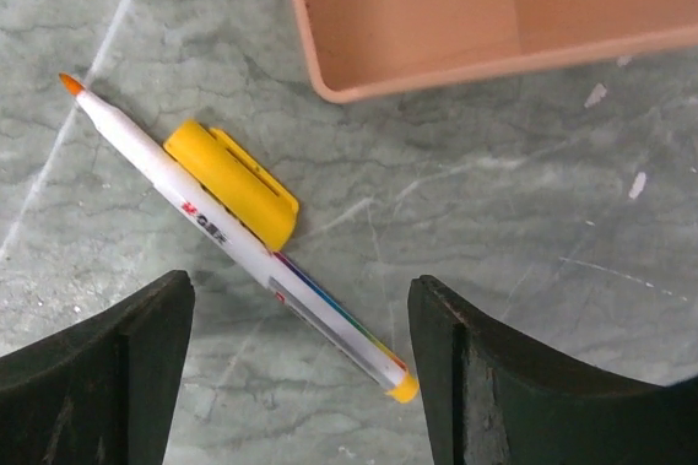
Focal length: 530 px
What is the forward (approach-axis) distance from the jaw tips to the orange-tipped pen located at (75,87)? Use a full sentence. Measured along the approach axis, the fingertips are short of the orange-tipped pen located at (75,87) by 3.2 cm.
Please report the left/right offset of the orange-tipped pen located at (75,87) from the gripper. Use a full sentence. The left-right offset of the orange-tipped pen located at (75,87) with respect to the end effector is 5.8 cm to the left.
